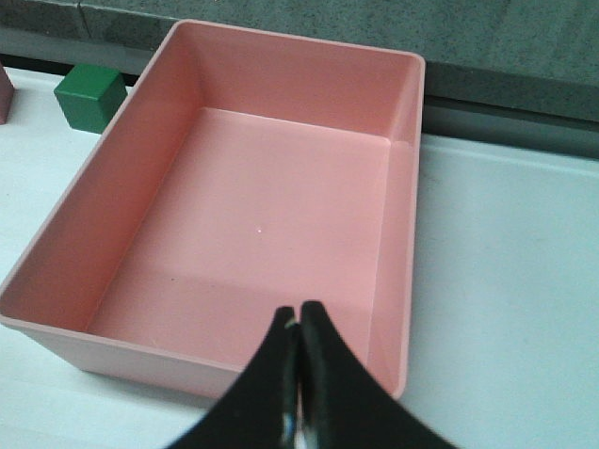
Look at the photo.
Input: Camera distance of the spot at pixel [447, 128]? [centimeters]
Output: 51.3cm.
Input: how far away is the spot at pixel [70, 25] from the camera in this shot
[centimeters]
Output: 47.9cm.
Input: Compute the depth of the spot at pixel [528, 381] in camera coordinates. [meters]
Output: 0.361m.
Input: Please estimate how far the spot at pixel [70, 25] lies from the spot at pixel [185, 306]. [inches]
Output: 12.8in.
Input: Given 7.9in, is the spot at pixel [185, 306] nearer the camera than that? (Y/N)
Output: N.
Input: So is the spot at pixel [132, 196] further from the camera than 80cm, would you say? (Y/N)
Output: N.
